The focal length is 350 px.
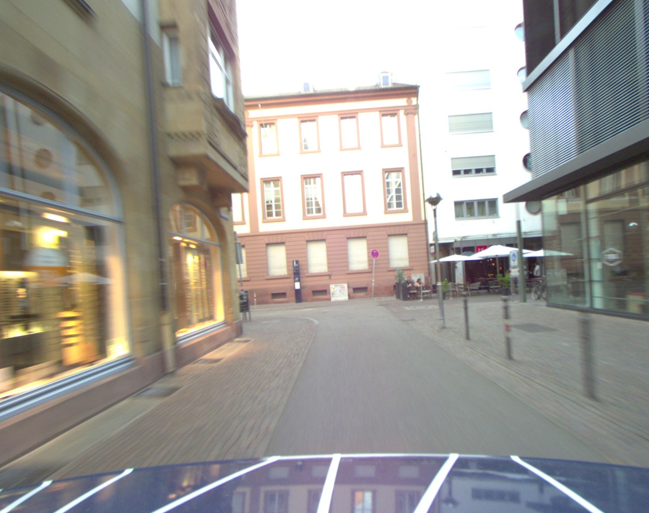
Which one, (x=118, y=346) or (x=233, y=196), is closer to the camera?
(x=118, y=346)

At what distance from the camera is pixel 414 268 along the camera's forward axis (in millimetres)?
22699

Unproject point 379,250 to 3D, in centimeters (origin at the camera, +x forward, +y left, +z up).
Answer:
(2292, -365, 33)

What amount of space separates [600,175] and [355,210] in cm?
1542

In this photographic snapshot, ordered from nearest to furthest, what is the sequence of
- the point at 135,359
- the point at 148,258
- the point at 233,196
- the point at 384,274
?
the point at 135,359
the point at 148,258
the point at 233,196
the point at 384,274

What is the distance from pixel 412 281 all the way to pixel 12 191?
1716 centimetres

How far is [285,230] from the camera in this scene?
921 inches

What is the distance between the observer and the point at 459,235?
2269 cm

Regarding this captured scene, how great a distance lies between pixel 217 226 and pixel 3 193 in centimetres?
437

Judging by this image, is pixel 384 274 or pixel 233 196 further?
pixel 384 274

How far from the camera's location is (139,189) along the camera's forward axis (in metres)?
5.67

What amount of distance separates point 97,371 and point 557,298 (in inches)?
592

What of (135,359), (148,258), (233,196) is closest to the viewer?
(135,359)

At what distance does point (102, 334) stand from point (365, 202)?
19557mm

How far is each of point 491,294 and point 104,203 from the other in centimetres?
2051

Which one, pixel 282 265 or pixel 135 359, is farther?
pixel 282 265

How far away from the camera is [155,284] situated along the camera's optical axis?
566 centimetres

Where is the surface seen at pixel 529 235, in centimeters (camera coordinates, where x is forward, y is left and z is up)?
(2239, -1348, 133)

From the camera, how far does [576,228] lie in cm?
2250

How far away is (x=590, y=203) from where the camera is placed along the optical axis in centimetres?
916

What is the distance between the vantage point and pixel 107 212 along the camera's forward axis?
17.5 feet

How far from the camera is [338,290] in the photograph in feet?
74.0

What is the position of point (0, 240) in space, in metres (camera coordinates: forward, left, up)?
(9.53, 8.52, 0.38)
